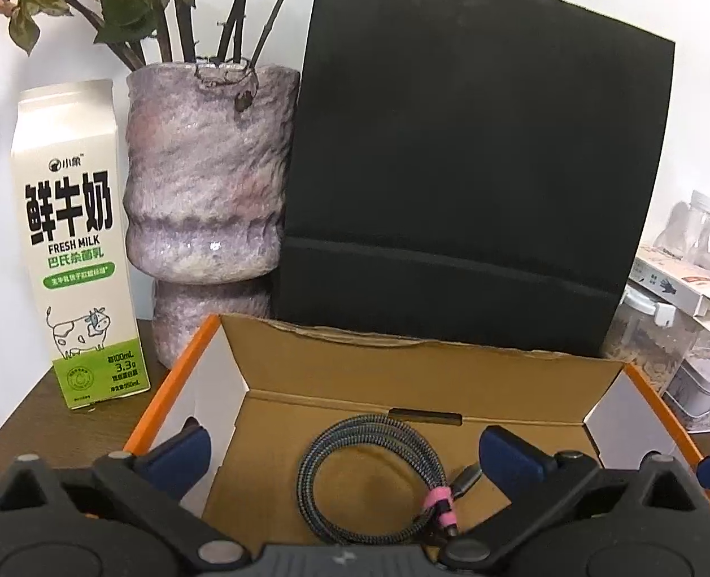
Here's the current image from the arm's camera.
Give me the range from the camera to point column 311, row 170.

26 centimeters.

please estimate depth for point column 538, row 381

29 centimeters.

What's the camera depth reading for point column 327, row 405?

30 centimeters.

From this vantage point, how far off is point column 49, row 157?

19 centimeters.

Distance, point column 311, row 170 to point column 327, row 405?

17 centimeters.

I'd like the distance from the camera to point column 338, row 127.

24 centimeters.

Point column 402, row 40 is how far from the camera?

22 centimeters.

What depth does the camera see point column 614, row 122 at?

22 centimeters.

